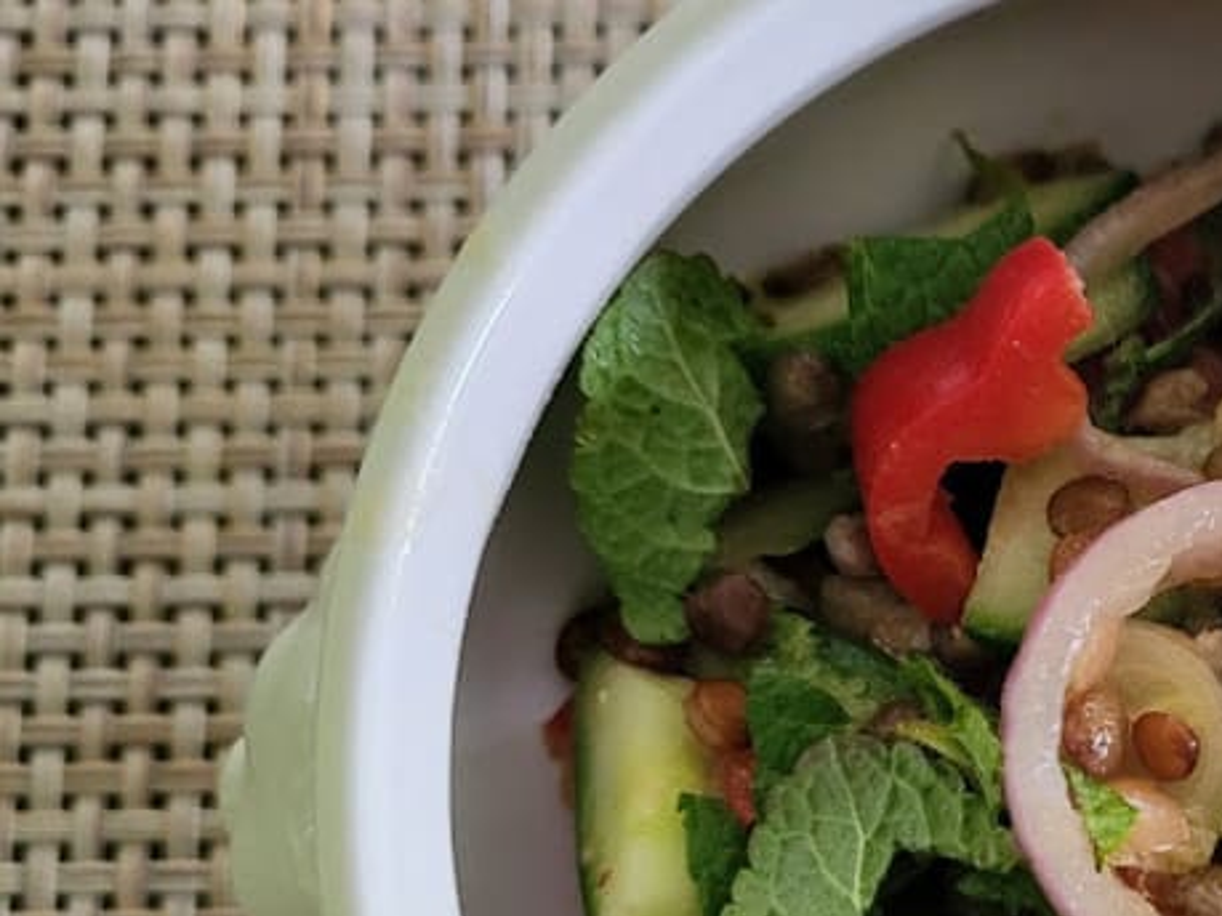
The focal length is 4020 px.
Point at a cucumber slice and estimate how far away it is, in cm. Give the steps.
Location: (1047, 222)
Edges: (768, 323), (1132, 174)
Apparent size = √((1132 - 768)² + (323 - 174)²) = 393 px
Physical size ≈ 3.1 cm
Distance from the camera = focal length × physical size / apparent size = 4020 × 3.1 / 393 = 31.7 cm
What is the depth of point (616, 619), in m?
0.32
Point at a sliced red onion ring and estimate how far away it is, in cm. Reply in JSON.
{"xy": [1079, 645], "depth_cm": 29.7}
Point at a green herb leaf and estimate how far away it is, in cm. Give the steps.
Location: (661, 435)
Edges: (640, 640), (680, 256)
Apparent size = √((680 - 640)² + (640 - 256)²) = 386 px
Physical size ≈ 2.9 cm
Distance from the camera = focal length × physical size / apparent size = 4020 × 2.9 / 386 = 30.2 cm
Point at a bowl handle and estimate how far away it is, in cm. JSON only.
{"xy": [283, 813], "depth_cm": 29.7}
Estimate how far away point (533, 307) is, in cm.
28.1
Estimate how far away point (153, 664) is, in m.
0.35
